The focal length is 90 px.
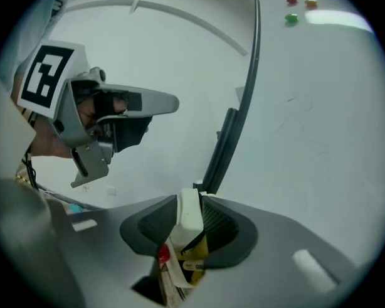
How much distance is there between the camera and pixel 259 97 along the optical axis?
0.119m

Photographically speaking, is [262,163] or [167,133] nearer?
[262,163]

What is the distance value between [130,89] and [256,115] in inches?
6.68

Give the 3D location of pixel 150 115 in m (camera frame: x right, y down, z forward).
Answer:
(-0.048, -0.044, 0.099)

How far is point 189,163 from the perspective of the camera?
81.5 centimetres

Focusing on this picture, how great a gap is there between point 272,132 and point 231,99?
0.889m

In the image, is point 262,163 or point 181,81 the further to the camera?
point 181,81

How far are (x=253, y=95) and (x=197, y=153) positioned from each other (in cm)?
70.0

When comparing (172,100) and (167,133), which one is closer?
(172,100)

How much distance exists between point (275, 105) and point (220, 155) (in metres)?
0.122

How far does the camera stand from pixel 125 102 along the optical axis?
7.5 cm

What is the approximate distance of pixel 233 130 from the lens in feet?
0.536

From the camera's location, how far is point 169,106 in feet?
0.371

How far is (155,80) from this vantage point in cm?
54.8

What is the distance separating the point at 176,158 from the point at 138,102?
69.0cm

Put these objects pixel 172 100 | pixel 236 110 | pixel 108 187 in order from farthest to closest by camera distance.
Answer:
pixel 108 187
pixel 236 110
pixel 172 100

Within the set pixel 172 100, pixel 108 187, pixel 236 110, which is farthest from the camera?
pixel 108 187

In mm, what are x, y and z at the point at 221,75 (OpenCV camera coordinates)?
(266, -716, 691)

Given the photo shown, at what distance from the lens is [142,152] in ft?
2.169

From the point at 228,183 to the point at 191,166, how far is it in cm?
67.7

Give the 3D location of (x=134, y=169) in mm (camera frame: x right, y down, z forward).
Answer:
(-452, 125, 670)

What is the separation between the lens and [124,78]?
0.463 meters

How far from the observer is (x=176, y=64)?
1.805ft
